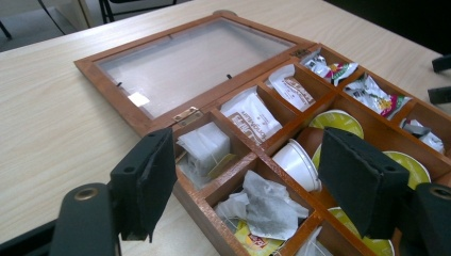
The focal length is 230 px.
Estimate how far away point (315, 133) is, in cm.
21.6
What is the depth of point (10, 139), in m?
0.234
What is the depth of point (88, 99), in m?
0.277
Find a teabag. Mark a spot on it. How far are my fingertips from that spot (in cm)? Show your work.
Where the fingertips would meet: at (245, 143), depth ≈ 11.4 cm
Teabag: at (205, 142), depth ≈ 20.0 cm
Ahead = object depth − fingertip depth = 20.0 − 11.4 = 8.6 cm
Right of the fingertips ≈ -2.7 cm
Down from the fingertips ≈ 0.5 cm
Total distance = √(ahead² + right² + down²) = √(8.6² + (-2.7)² + 0.5²) = 9.0 cm
